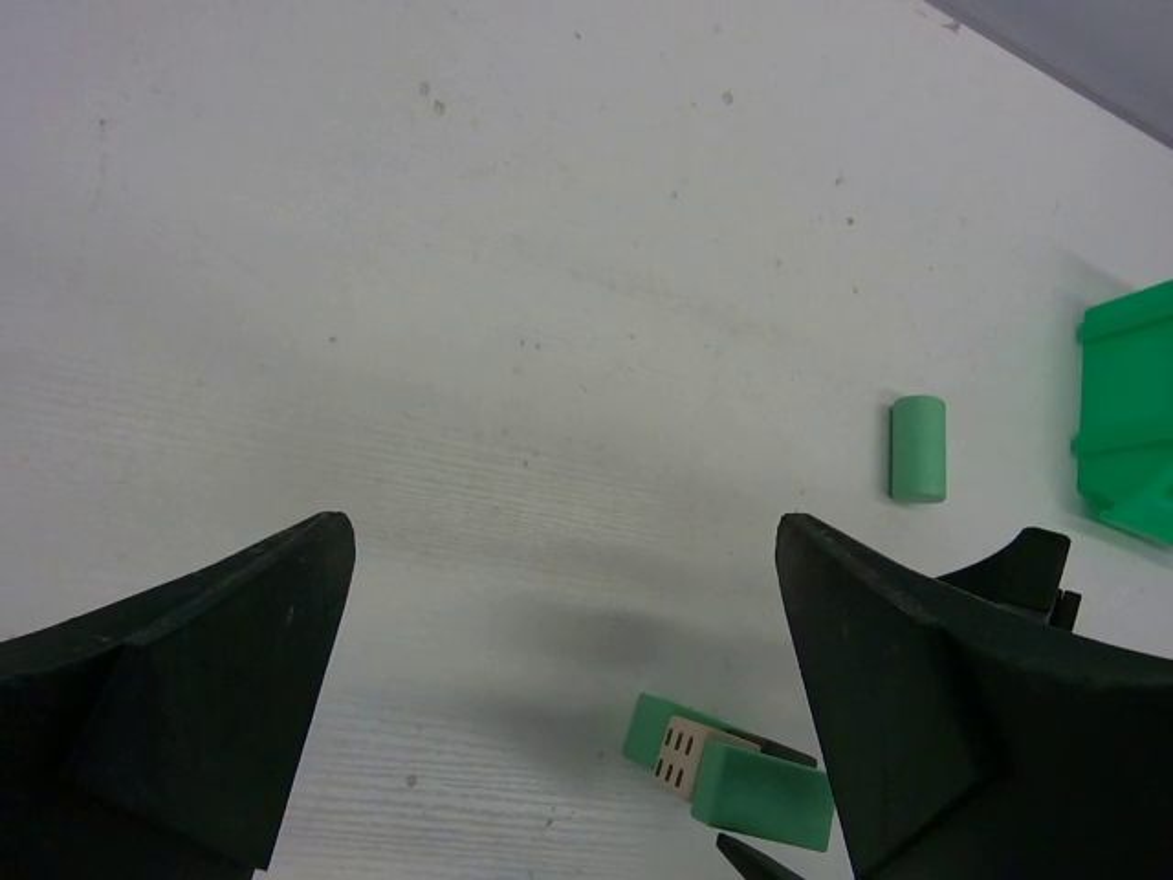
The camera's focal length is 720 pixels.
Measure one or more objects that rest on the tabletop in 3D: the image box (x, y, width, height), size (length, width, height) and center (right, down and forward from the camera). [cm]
green cylinder: [889, 396, 59, 108]; [6.2, 2.1, 2.6]; [19.2, 0.6, 41.6] cm

